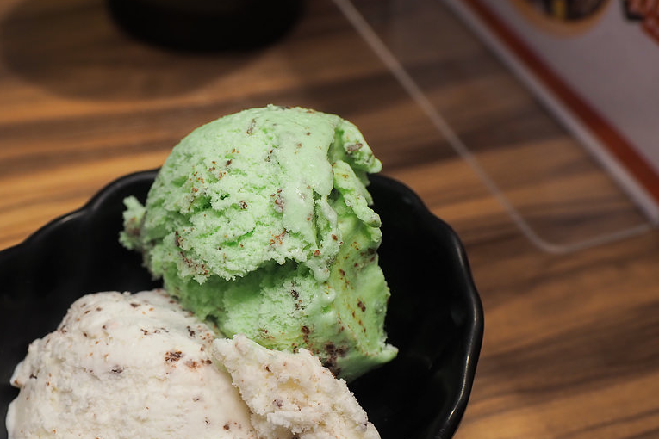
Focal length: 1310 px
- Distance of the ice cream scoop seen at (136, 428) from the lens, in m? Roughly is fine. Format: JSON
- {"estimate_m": 0.28}
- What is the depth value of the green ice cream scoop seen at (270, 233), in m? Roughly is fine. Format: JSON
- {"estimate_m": 0.28}
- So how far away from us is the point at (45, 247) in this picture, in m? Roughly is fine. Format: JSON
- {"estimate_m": 0.30}
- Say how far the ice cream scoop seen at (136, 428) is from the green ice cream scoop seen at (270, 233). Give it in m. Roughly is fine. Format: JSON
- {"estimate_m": 0.05}
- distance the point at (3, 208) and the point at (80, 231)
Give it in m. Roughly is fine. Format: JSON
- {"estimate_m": 0.08}
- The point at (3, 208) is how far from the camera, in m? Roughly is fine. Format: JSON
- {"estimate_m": 0.39}
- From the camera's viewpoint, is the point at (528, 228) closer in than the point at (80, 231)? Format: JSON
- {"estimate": false}
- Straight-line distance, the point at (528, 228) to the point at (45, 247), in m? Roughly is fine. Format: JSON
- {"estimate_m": 0.16}
